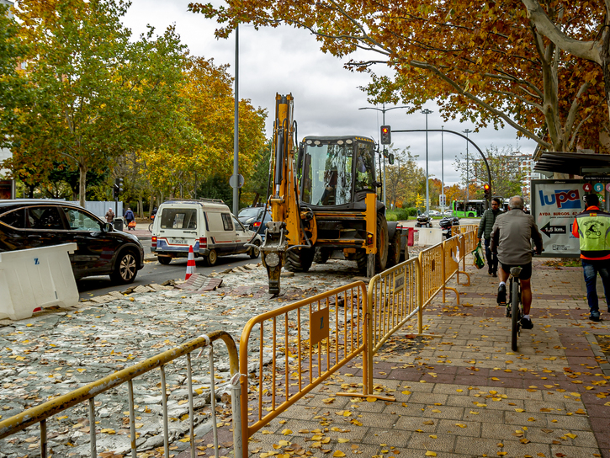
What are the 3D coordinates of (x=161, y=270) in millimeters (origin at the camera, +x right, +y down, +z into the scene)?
(-4006, 1149, 15805)

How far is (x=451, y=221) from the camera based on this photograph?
77.3 feet

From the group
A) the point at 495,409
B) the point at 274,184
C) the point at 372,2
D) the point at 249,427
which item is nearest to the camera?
the point at 249,427

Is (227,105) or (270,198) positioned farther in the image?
(227,105)

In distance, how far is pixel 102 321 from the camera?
28.5ft

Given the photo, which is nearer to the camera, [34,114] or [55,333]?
[55,333]

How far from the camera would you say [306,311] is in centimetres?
515

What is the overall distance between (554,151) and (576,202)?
1.34 metres

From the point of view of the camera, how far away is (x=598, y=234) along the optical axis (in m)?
9.25

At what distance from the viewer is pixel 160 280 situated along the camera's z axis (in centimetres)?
1361

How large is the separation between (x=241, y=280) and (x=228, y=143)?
27.8 m

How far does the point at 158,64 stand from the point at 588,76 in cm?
2033

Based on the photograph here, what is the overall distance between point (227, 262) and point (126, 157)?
985 inches

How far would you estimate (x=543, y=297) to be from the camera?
1202 cm

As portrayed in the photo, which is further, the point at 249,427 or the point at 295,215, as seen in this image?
the point at 295,215

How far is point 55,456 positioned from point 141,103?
82.3ft

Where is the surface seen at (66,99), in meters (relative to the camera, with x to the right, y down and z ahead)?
(-10.64, -5.75, 24.91)

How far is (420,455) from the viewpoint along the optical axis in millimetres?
4118

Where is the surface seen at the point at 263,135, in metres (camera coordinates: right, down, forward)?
(-3.39, -7.54, 46.26)

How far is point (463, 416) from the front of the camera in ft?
16.0

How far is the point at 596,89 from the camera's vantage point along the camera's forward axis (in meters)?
16.2

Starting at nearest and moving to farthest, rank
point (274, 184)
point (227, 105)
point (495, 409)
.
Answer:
point (495, 409) → point (274, 184) → point (227, 105)

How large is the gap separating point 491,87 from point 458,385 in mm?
14764
